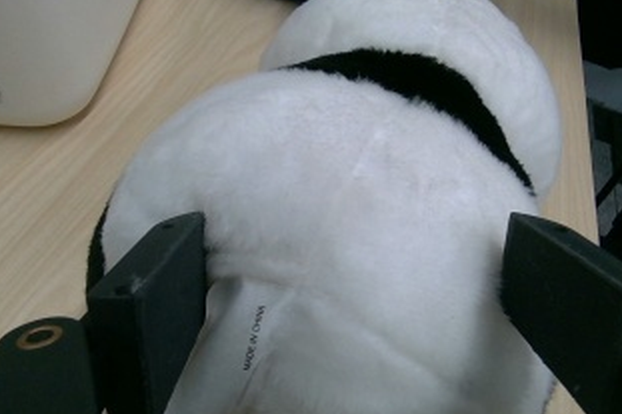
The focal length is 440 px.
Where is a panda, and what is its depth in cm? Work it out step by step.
Pixel: (345, 173)
Endpoints: (107, 211), (537, 211)
Span in pixels = 537 − 107 = 430 px
Actual span ≈ 11.0 cm
Depth = focal length × actual span / span in pixels = 440 × 11.0 / 430 = 11.3 cm
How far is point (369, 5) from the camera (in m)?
0.16
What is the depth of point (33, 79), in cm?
20.9
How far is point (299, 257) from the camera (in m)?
0.09
